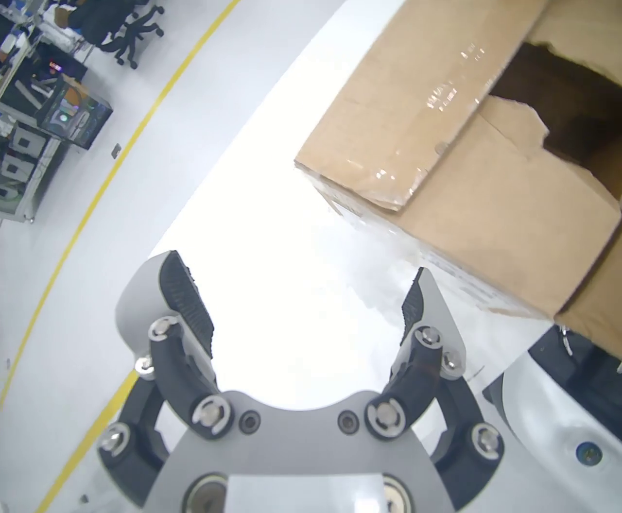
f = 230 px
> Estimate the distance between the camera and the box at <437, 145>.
Around 176mm.
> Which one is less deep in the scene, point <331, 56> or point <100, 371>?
Point <331, 56>.
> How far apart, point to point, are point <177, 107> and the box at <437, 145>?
Around 2045mm.
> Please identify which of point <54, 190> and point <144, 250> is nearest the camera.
Point <144, 250>.
